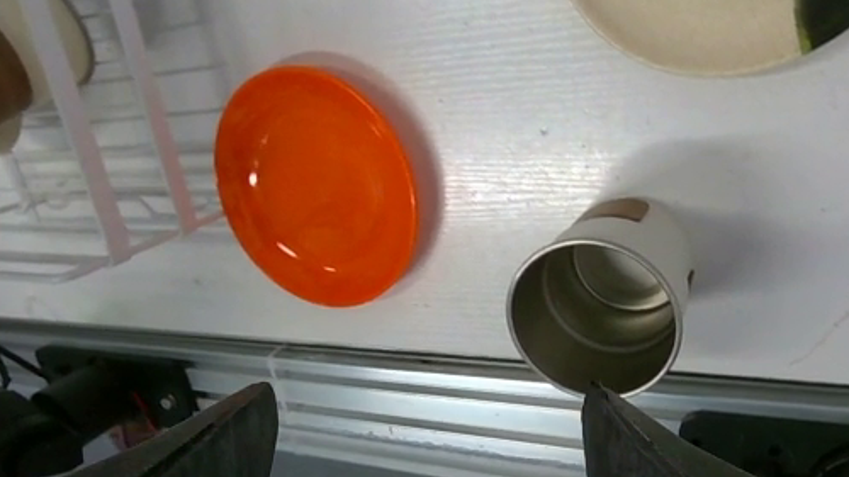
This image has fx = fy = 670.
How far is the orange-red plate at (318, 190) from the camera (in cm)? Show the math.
Real span ≈ 14.9 cm
Edge pixels: (265, 71), (367, 301)
Span in the image = √((367 - 265)² + (301 - 71)²) = 252 px
Distance = focal length · real span / span in the image = 670 · 14.9 / 252 = 39.6 cm
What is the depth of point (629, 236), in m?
0.284
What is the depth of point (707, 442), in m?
0.371
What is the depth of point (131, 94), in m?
0.464
